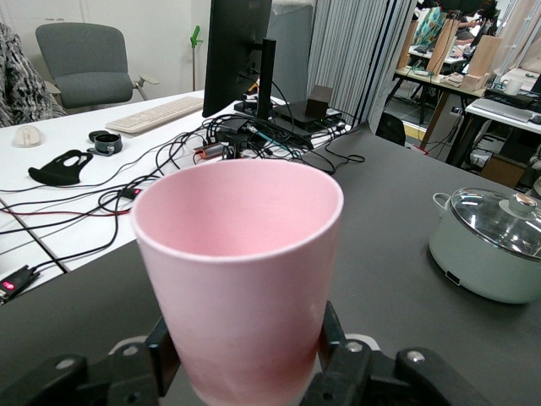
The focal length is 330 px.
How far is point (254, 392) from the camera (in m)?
0.11
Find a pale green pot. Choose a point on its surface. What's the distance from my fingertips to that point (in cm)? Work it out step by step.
Where the fingertips would meet: pixel (252, 330), depth: about 16.4 cm
Pale green pot: pixel (494, 245), depth: about 59.7 cm
Forward = object depth - fingertip depth = 59.7 - 16.4 = 43.3 cm
Right of the fingertips: about 41.8 cm
Down from the fingertips: about 1.0 cm
Straight-line distance = sqrt(forward^2 + right^2 + down^2) = sqrt(43.3^2 + 41.8^2 + 1.0^2) = 60.2 cm
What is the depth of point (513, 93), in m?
2.16
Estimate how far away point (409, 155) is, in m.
1.23
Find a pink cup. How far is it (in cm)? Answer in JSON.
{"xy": [240, 270], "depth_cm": 8.1}
